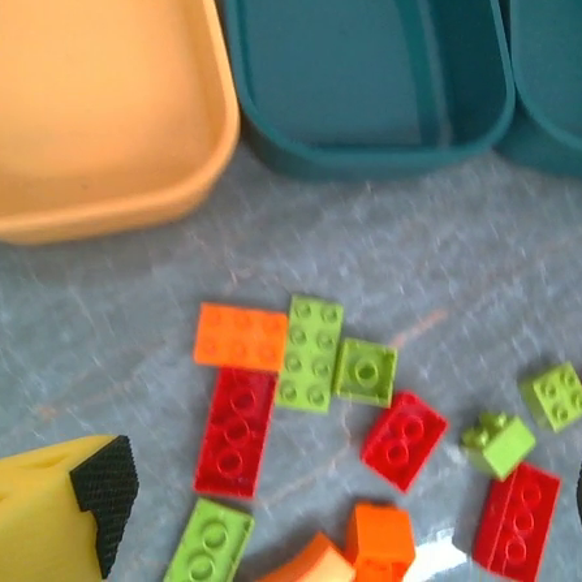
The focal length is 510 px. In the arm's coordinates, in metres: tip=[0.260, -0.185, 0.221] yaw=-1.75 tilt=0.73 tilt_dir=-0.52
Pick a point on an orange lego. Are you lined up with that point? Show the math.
Orange lego: at (236, 337)
Where the gripper would land if it went straight down: (259, 414)
Gap right in the image ≈ -0.015 m
Gap up in the image ≈ 0.041 m
Image right, in the arm's axes = (cos(yaw), sin(yaw)) = (cos(-1.75), sin(-1.75)) = (-0.178, -0.984)
Image up, in the arm's axes = (-sin(yaw), cos(yaw)) = (0.984, -0.178)
Move = gap right × image right + gap up × image up = -0.015 × (-0.178, -0.984) + 0.041 × (0.984, -0.178) = (0.043, 0.007) m
Target = tip + move = (0.260, -0.185) + (0.043, 0.007) = (0.303, -0.178) m
Distance to move = √(0.043² + 0.007²) = 0.044 m
Lined up (within 0.02 m)? 0.044 ≥ 0.02, so no
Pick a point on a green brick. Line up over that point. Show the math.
Green brick: at (210, 550)
Where the gripper would land if it went straight down: (259, 414)
Gap right in the image ≈ -0.023 m
Gap up in the image ≈ -0.068 m
Image right, in the arm's axes = (cos(yaw), sin(yaw)) = (cos(-1.75), sin(-1.75)) = (-0.178, -0.984)
Image up, in the arm's axes = (-sin(yaw), cos(yaw)) = (0.984, -0.178)
Move = gap right × image right + gap up × image up = -0.023 × (-0.178, -0.984) + (-0.068) × (0.984, -0.178) = (-0.063, 0.035) m
Target = tip + move = (0.260, -0.185) + (-0.063, 0.035) = (0.197, -0.150) m
Distance to move = √((-0.063)² + 0.035²) = 0.072 m
Already lined up (within 0.02 m)? 0.072 ≥ 0.02, so no
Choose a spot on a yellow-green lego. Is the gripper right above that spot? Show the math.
Yellow-green lego: at (555, 396)
Where the gripper would land if it went straight down: (259, 414)
Gap right in the image ≈ 0.181 m
Gap up in the image ≈ 0.007 m
Image right, in the arm's axes = (cos(yaw), sin(yaw)) = (cos(-1.75), sin(-1.75)) = (-0.178, -0.984)
Image up, in the arm's axes = (-sin(yaw), cos(yaw)) = (0.984, -0.178)
Move = gap right × image right + gap up × image up = 0.181 × (-0.178, -0.984) + 0.007 × (0.984, -0.178) = (-0.025, -0.179) m
Target = tip + move = (0.260, -0.185) + (-0.025, -0.179) = (0.235, -0.364) m
Distance to move = √((-0.025)² + (-0.179)²) = 0.181 m
Lined up (within 0.02 m)? 0.181 ≥ 0.02, so no
